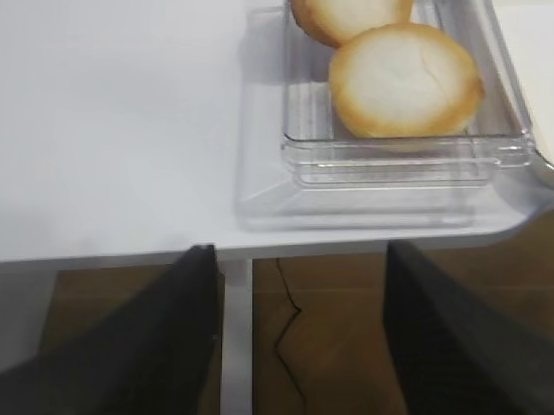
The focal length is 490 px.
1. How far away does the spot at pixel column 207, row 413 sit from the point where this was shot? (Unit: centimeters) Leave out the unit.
110
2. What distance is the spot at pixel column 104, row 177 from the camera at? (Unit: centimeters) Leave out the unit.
33
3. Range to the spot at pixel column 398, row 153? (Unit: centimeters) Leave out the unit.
26
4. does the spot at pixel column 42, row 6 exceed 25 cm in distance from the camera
yep
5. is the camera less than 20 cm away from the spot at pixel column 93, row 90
nope
